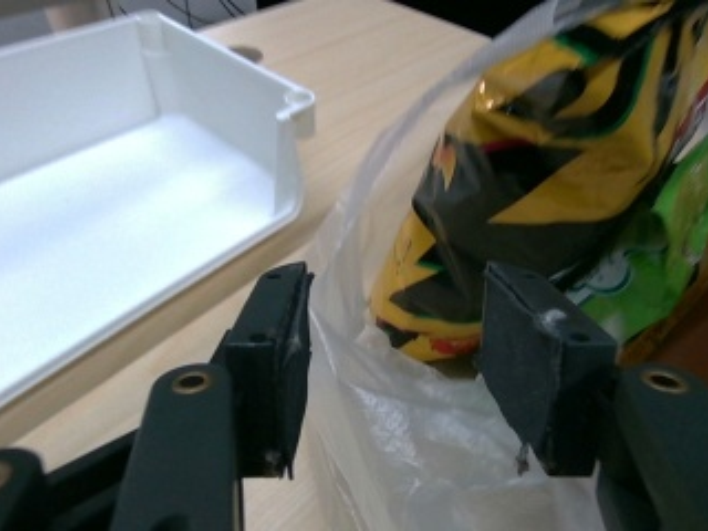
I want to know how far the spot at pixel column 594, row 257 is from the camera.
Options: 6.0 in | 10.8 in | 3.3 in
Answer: 6.0 in
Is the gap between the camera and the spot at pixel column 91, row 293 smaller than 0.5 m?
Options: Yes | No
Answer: Yes
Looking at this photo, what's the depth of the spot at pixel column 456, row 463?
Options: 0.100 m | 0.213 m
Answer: 0.213 m
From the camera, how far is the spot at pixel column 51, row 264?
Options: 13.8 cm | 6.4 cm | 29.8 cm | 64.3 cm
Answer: 29.8 cm
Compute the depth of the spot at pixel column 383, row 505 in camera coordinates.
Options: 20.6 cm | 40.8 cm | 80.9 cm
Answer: 20.6 cm
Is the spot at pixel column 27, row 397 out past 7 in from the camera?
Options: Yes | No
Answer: Yes
